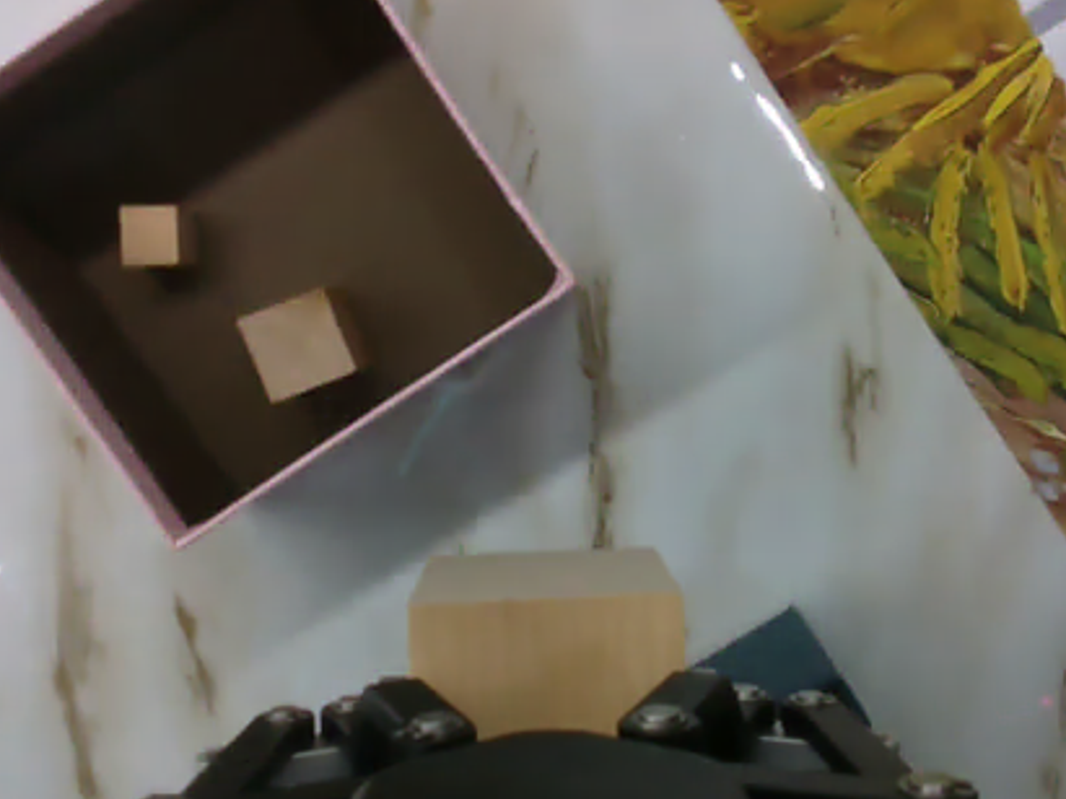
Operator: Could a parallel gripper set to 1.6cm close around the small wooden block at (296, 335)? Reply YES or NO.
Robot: NO
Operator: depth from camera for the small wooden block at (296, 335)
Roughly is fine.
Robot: 38cm
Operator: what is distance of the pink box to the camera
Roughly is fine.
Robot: 41cm
